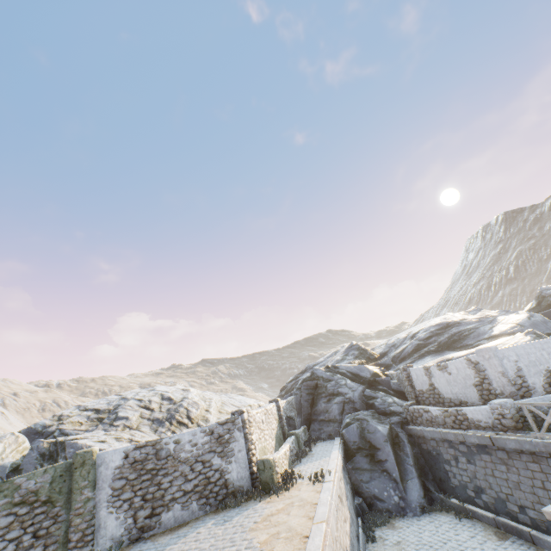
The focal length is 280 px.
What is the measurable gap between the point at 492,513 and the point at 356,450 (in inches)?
249

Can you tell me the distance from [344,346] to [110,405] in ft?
73.5

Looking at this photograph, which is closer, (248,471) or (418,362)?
(248,471)

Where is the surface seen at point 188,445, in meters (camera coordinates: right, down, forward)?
(-3.54, 6.95, 11.26)

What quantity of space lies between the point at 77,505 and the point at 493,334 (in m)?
28.7

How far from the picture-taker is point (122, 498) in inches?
389

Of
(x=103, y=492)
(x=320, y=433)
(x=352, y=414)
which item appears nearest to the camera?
(x=103, y=492)

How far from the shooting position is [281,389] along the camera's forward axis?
1286 inches

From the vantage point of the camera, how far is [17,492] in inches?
359

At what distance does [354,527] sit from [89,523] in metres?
10.1

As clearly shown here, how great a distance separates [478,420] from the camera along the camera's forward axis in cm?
1198

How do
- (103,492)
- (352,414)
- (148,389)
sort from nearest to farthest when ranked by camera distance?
(103,492)
(352,414)
(148,389)

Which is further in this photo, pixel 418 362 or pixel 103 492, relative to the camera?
pixel 418 362

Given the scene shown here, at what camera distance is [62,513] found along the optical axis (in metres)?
9.23

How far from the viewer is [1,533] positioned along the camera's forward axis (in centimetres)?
862

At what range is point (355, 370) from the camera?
21250 millimetres

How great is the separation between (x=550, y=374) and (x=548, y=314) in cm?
2042

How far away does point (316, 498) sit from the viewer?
9273mm

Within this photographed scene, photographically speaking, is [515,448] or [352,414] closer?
[515,448]

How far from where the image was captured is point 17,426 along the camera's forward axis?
5659cm

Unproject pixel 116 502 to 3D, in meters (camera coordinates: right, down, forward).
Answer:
(-5.64, 8.06, 9.79)

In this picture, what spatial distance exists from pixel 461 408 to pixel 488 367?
238 cm

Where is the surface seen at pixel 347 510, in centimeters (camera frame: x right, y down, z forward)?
(293, 957, 1123)
